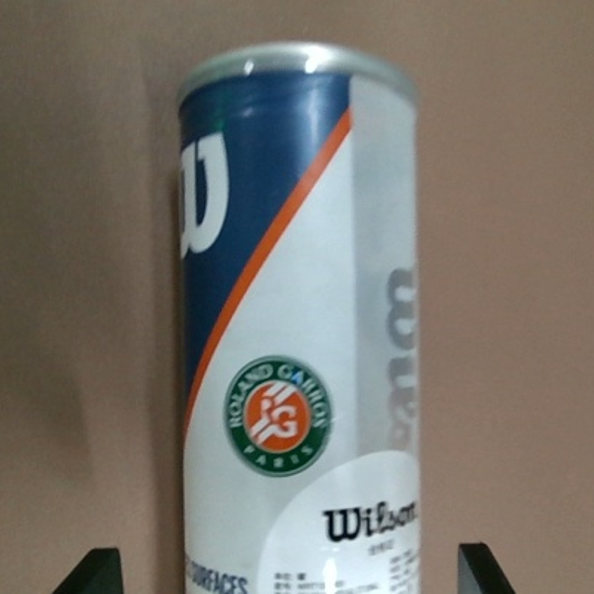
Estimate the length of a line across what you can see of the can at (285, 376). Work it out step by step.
Actual size ≈ 6.7 cm
Edges: (185, 377), (417, 375)
Size in the image = √((417 − 185)² + (377 − 375)²) = 232 px
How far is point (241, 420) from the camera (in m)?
0.152
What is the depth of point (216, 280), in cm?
15.4
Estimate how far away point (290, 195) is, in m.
0.148
